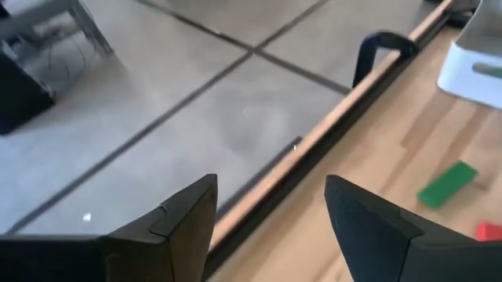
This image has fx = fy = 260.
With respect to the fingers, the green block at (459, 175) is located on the right.
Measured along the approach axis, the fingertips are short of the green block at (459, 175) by 18.9 cm.
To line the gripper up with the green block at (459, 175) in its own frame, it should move 25.0 cm to the right and 9.2 cm down.
